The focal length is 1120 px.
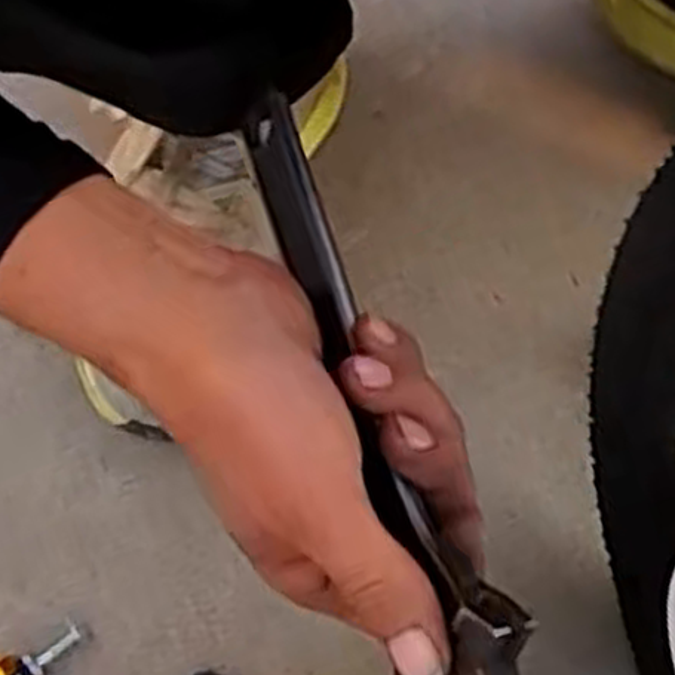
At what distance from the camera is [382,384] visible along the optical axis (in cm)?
33.5

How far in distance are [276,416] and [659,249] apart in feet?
0.549

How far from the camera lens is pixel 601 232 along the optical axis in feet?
1.927

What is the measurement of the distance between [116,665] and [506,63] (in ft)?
1.280

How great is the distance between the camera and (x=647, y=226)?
40.0 cm

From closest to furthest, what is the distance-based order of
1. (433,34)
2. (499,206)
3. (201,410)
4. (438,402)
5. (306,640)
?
(201,410)
(438,402)
(306,640)
(499,206)
(433,34)

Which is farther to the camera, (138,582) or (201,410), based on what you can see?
(138,582)

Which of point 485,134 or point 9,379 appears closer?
point 9,379

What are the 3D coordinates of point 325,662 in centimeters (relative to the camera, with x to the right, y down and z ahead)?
(-0.5, 13.9, 47.9)

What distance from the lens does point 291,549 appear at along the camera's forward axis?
30.8 centimetres

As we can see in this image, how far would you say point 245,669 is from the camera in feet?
1.545

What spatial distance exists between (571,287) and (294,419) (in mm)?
307

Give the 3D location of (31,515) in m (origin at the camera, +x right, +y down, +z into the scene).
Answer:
(-0.138, 0.080, 0.499)

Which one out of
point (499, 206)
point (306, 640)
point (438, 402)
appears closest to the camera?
point (438, 402)

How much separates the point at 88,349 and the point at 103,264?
0.083 ft

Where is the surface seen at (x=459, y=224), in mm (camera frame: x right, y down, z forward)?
(64, -59, 595)

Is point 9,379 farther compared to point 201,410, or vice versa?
point 9,379

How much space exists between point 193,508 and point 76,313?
8.17 inches

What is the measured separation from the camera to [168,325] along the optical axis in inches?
12.22

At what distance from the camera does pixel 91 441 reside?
1.699 ft

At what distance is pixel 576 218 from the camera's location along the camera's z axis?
0.592 metres

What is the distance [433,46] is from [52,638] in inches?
15.42

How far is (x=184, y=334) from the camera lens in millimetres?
309
